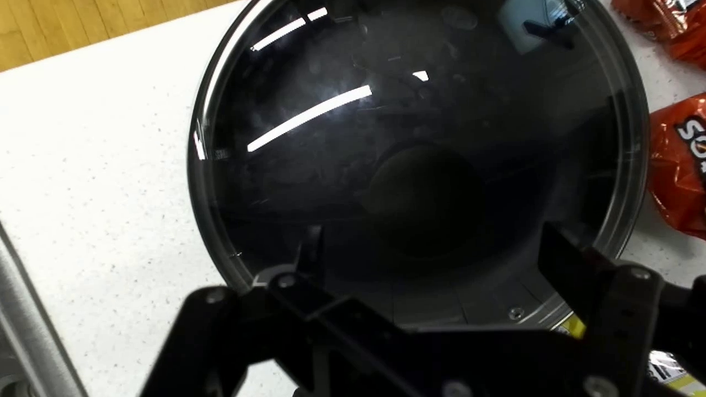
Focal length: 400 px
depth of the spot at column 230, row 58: 0.237 meters
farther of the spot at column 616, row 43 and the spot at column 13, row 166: The spot at column 13, row 166
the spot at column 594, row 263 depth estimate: 0.123 meters
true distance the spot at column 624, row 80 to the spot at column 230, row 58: 0.231 meters
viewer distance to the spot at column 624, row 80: 0.236 meters
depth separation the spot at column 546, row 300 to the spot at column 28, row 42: 0.834 meters
